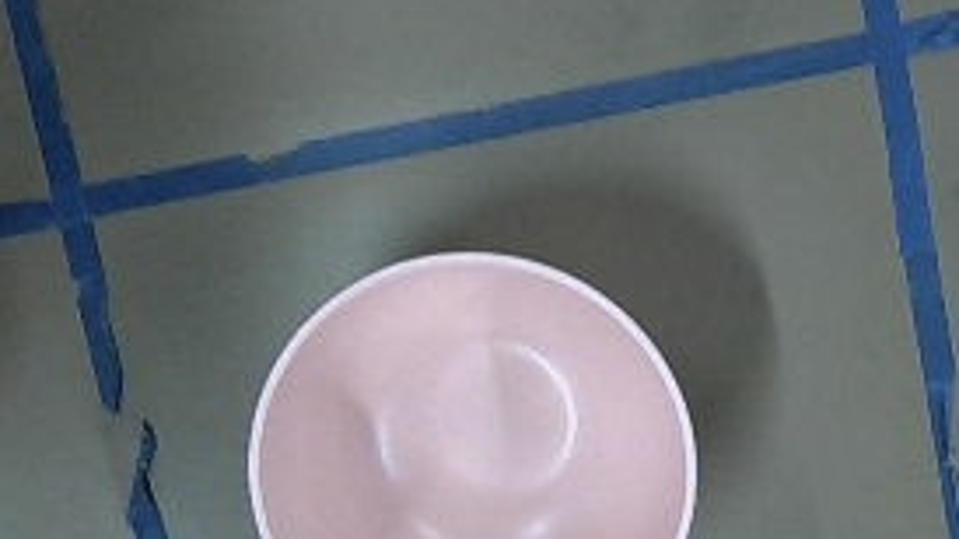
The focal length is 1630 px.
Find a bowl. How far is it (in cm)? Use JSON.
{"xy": [470, 435], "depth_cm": 48.1}
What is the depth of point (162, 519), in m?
0.491
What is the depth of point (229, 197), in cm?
47.5
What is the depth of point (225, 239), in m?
0.477
